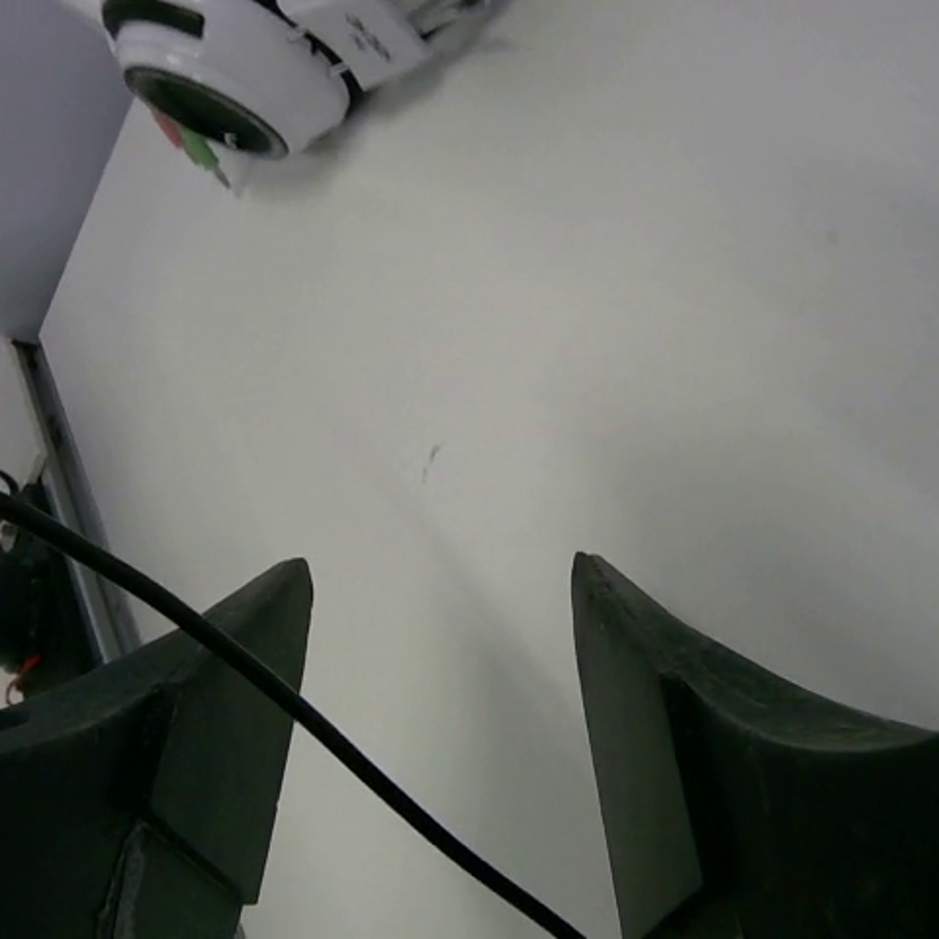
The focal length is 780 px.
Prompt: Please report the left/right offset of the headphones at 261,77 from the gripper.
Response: Left 6.8cm

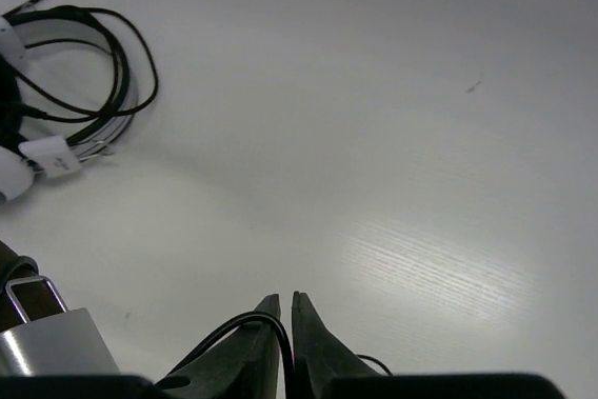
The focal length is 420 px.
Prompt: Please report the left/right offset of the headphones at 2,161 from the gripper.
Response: Left 23.5cm

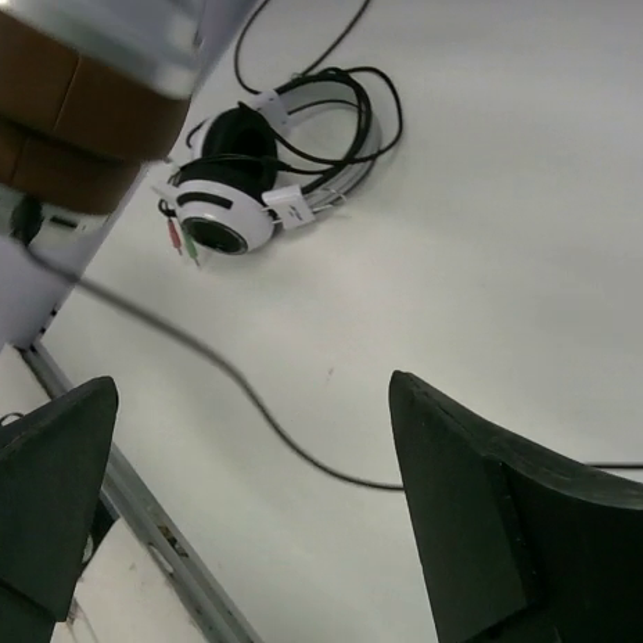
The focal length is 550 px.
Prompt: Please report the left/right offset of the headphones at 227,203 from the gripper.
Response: Left 3.1cm

